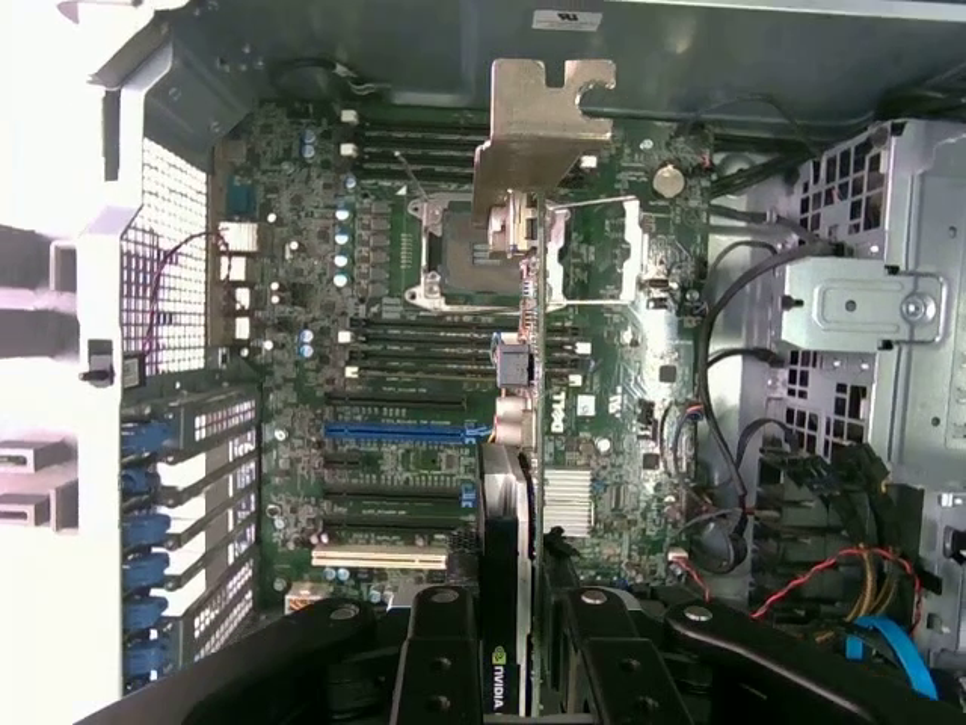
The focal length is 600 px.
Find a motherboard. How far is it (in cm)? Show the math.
Pixel: (384, 313)
Endpoints: (245, 356), (692, 356)
Apparent span = 692 - 245 = 447 px
Real span ≈ 28.8 cm
Depth = focal length × real span / apparent span = 600 × 28.8 / 447 = 38.7 cm
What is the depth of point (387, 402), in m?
0.382
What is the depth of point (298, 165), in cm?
37.5
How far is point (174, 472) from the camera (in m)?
0.280
